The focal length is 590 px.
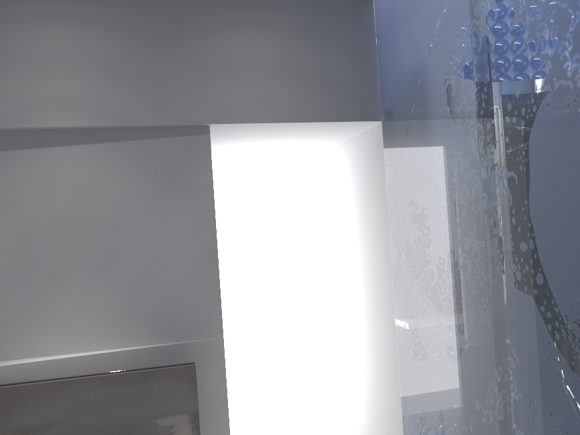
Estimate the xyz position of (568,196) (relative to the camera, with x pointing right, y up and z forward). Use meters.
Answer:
(0.84, 0.06, 1.76)

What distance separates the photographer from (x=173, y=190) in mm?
3021

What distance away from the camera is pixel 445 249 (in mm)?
2602

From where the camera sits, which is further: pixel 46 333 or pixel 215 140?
pixel 215 140

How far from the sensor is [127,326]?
295cm

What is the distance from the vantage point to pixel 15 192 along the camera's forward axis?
2.86m

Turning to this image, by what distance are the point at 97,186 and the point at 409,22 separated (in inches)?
67.5

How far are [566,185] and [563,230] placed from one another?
0.14m

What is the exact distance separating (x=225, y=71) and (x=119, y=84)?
53 cm

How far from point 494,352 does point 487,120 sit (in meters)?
0.87

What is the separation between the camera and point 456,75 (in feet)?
7.96

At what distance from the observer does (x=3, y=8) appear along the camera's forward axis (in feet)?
9.28

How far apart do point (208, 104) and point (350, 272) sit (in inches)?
63.0

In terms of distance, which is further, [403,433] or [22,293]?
[403,433]

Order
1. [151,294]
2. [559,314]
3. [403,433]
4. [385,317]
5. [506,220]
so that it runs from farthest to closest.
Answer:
[385,317] > [403,433] > [151,294] > [506,220] > [559,314]

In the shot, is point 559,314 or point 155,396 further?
point 155,396

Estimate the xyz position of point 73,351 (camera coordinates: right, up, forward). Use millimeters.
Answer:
(-1058, -654, 2890)

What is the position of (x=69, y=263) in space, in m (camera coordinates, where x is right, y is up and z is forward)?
(-1.08, -0.22, 2.90)

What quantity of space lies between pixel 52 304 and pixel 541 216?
88.1 inches

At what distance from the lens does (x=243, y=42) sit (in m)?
3.10

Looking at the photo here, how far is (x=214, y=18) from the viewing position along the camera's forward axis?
121 inches

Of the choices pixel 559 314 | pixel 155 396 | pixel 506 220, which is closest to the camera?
pixel 559 314

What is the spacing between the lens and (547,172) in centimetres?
185
